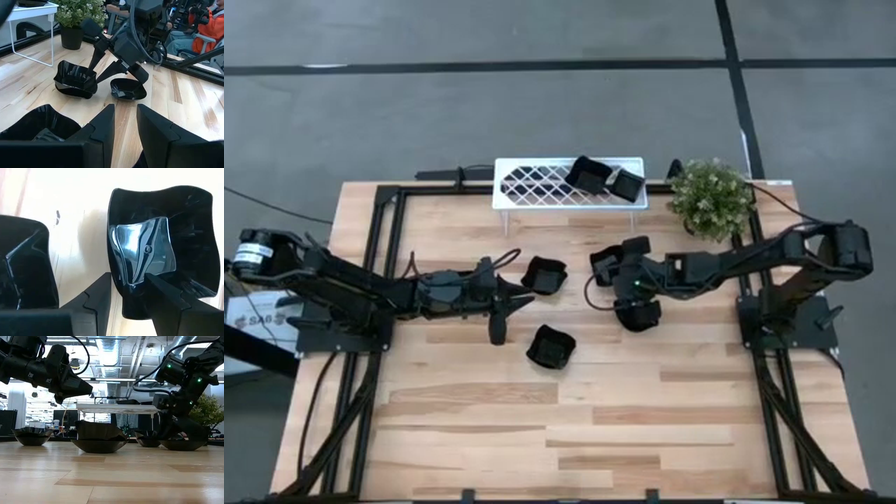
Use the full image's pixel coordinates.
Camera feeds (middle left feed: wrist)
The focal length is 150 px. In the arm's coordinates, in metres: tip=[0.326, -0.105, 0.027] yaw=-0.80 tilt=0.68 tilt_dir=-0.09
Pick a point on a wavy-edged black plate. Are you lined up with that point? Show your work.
Wavy-edged black plate: at (183, 238)
Where the gripper would land if it went straight down: (127, 278)
Gap right in the image ≈ 0.039 m
Gap up in the image ≈ 0.030 m
Image right, in the arm's axes = (cos(yaw), sin(yaw)) = (cos(-0.80), sin(-0.80)) = (0.697, -0.717)
Image up, in the arm's axes = (-sin(yaw), cos(yaw)) = (0.717, 0.697)
Move = gap right × image right + gap up × image up = 0.039 × (0.697, -0.717) + 0.030 × (0.717, 0.697) = (0.049, -0.007) m
Target = tip + move = (0.326, -0.105) + (0.049, -0.007) = (0.375, -0.112) m
Distance to move = √(0.049² + (-0.007)²) = 0.049 m
Lined up (within 0.02 m)? 0.049 ≥ 0.02, so no
